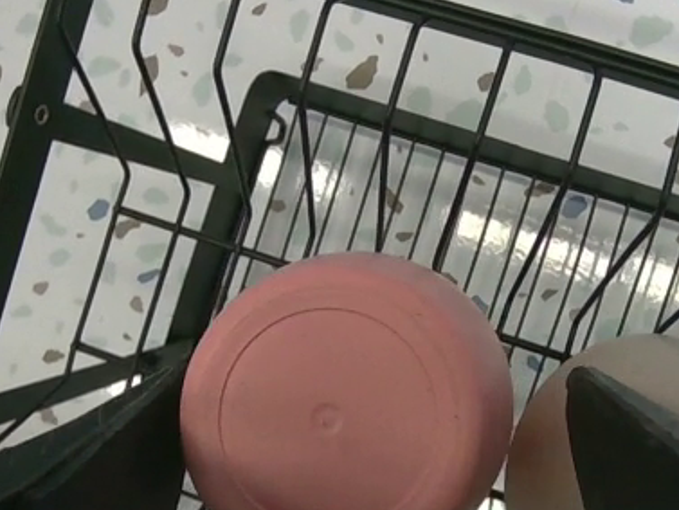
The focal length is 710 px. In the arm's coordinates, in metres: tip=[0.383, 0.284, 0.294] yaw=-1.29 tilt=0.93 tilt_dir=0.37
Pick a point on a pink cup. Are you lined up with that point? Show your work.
Pink cup: at (344, 411)
Going straight down, the gripper lands at: (378, 384)
Error right in the picture: about -0.001 m
Error up in the picture: about -0.002 m
Picture right, in the arm's axes = (cos(yaw), sin(yaw)) = (cos(-1.29), sin(-1.29)) = (0.277, -0.961)
Picture up, in the arm's axes = (-sin(yaw), cos(yaw)) = (0.961, 0.277)
Move = error right * picture right + error up * picture up = -0.001 * (0.277, -0.961) + (-0.002) * (0.961, 0.277) = (-0.002, 0.000) m
Target = tip + move = (0.383, 0.284) + (-0.002, 0.000) = (0.381, 0.284) m
Length of the move = sqrt((-0.002)^2 + 0.000^2) = 0.002 m
Lined up (within 0.02 m)? 0.002 < 0.02, so yes
